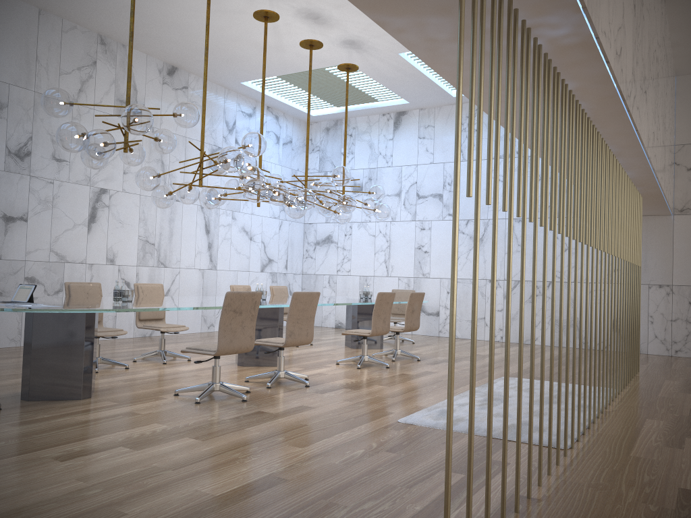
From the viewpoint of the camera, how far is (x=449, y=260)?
12.8 meters

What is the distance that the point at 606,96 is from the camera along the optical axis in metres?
4.26

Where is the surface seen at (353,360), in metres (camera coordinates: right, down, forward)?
(0.10, 1.36, 8.01)

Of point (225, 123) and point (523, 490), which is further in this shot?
point (225, 123)

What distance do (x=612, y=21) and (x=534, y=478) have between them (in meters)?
2.82

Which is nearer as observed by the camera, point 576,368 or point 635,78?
point 635,78

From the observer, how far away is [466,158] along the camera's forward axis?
12.7m

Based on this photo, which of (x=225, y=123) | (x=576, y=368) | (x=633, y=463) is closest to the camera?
(x=633, y=463)

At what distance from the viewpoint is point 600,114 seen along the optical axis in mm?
4695

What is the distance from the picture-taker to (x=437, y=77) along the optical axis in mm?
11614

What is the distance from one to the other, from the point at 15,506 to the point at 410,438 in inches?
99.2

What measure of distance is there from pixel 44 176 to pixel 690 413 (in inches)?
349

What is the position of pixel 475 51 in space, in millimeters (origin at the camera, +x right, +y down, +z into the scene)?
(509, -813, 2344)

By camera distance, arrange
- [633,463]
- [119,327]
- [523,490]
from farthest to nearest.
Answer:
[119,327]
[633,463]
[523,490]

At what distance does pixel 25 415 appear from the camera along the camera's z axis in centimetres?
459

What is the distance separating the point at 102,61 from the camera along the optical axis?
982 cm

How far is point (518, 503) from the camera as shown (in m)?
2.97

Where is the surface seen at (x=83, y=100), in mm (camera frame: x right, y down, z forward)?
(-4170, -2528, 9519)

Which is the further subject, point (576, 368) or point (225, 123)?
point (225, 123)

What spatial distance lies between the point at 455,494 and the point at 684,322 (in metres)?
9.02

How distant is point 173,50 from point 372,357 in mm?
6379

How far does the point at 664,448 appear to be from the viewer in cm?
429

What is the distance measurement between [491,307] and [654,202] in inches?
308
